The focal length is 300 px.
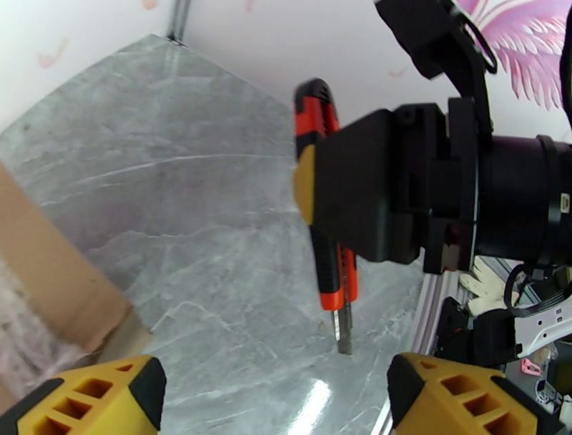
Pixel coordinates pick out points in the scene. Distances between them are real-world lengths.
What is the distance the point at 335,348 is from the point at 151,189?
298 millimetres

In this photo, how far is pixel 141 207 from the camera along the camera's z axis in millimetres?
335

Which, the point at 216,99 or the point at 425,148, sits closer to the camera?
the point at 425,148

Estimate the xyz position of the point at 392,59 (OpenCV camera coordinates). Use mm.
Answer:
(194, -280, 426)

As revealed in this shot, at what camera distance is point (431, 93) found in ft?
1.417

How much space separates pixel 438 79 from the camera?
0.409 meters

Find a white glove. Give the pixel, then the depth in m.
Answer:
(480,275), 0.484 m

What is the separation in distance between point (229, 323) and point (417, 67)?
0.957 ft

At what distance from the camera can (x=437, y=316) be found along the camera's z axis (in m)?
0.412

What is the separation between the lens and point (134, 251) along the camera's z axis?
1.014 ft

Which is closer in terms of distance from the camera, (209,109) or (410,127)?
(410,127)

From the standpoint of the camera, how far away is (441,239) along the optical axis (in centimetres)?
9.4

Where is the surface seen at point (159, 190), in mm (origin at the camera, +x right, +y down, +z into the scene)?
(-151, -42, 354)

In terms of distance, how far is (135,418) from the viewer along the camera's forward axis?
63mm

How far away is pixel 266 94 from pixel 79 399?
0.537 metres

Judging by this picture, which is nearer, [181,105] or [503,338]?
[503,338]

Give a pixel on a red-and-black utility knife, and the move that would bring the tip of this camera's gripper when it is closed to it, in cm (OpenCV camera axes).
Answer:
(336,275), offset (2.8, -2.1, 6.7)

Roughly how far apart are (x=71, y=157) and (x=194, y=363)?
31.0 cm

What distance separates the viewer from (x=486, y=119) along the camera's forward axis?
9.6cm
